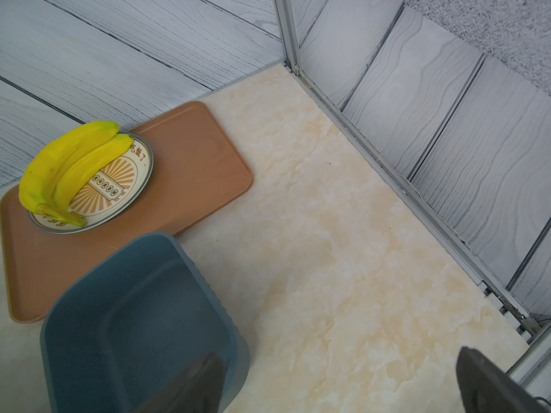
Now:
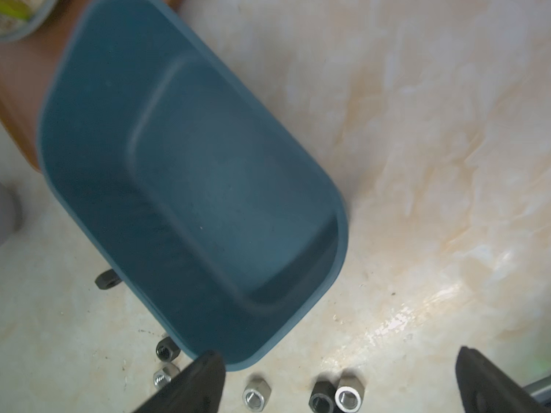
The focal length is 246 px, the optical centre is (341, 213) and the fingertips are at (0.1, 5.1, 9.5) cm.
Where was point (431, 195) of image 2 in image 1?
[305, 356]
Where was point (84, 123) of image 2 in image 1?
[91, 296]
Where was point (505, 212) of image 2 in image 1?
[345, 369]
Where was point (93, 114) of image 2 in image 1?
[101, 291]
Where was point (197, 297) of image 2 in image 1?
out of view
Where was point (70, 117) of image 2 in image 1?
[86, 292]
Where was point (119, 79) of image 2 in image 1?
[129, 272]
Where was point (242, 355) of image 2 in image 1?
out of view
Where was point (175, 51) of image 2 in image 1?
[169, 258]
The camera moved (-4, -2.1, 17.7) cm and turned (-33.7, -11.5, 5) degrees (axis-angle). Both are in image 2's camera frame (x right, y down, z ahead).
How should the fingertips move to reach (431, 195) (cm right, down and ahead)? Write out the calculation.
Same point in image 1: (305, 356)
Lens distortion: small
With the camera's turn undone = (305, 356) rotated by (33.7, 11.5, -5) degrees = (362, 197)
Shift in x = 362 - 431 = -69 px
Pixels from centre = 362 - 341 = 21 px
Depth = (focal length * move right - pixels from centre * move ahead) / shift = (246 * (-4) - 21 * 17.7) / (-69) = (-984 - 371.7) / (-69) = -1355.7 / (-69) = 19.6 cm
Right of the camera = (x - centre x) * depth / focal length = (431 - 341) * 19.6 / 246 = 7.2 cm
Down from the camera = (y - centre y) * depth / focal length = (195 - 213) * 19.6 / 246 = -1.4 cm
Offset = (right, down, depth) - fingertips = (7.2, -1.4, 19.6) - (0.1, 5.1, 9.5) = (7.1, -6.5, 10.1) cm
Between the fingers? no
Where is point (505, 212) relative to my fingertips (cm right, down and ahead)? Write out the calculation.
Same point in image 1: (345, 369)
Lens distortion: small
With the camera's turn undone = (345, 369) rotated by (33.7, 11.5, -5) degrees = (398, 206)
Shift in x = 398 - 505 = -107 px
Pixels from centre = 398 - 341 = 57 px
Depth = (focal length * move right - pixels from centre * move ahead) / shift = (246 * (-4) - 57 * 17.7) / (-107) = (-984 - 1008.9) / (-107) = -1992.9 / (-107) = 18.6 cm
Right of the camera = (x - centre x) * depth / focal length = (505 - 341) * 18.6 / 246 = 12.4 cm
Down from the camera = (y - centre y) * depth / focal length = (212 - 213) * 18.6 / 246 = -0.1 cm
Offset = (right, down, depth) - fingertips = (12.4, -0.1, 18.6) - (0.1, 5.1, 9.5) = (12.3, -5.2, 9.1) cm
Between the fingers? no
